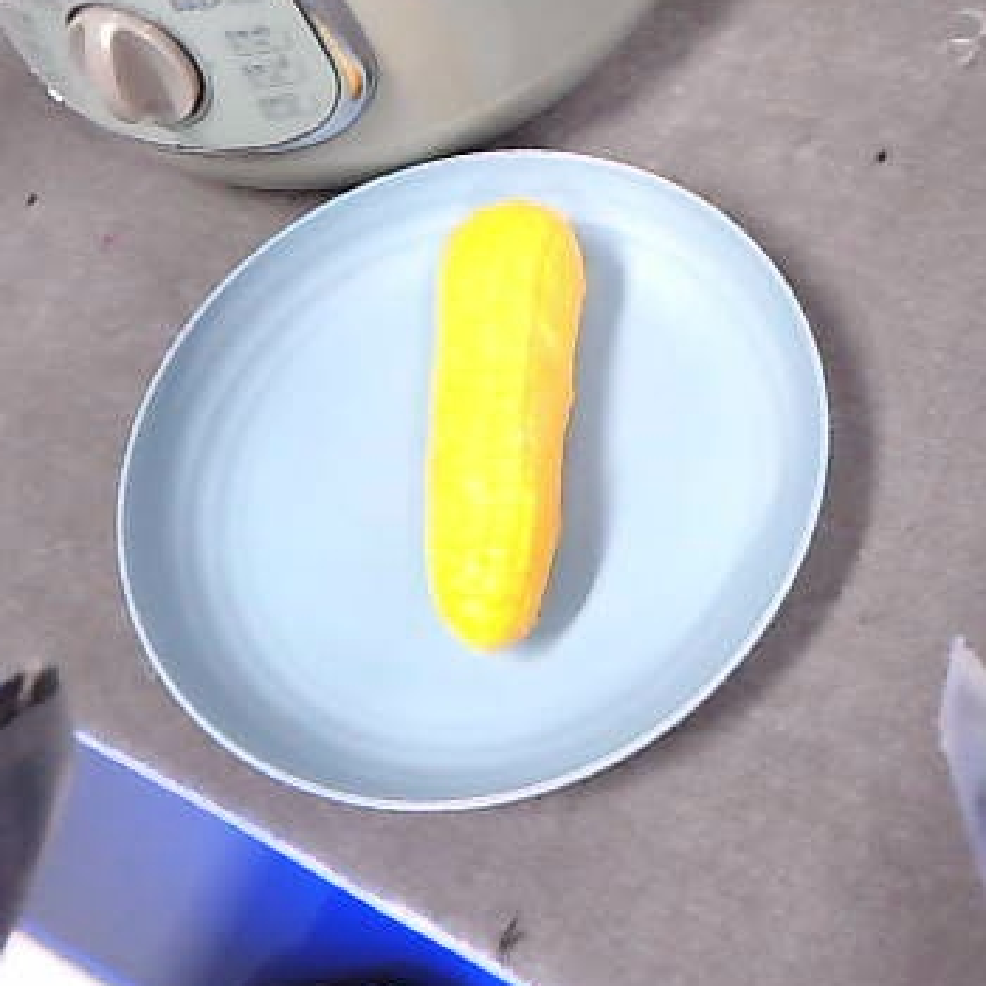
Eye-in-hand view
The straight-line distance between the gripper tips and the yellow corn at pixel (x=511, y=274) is 23.4 centimeters.
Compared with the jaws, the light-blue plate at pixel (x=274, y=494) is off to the left.
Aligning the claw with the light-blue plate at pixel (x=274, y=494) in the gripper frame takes 7.3 centimeters to the left and 7.7 centimeters down.
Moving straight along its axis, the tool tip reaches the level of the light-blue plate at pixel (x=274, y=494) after 23.7 centimeters.
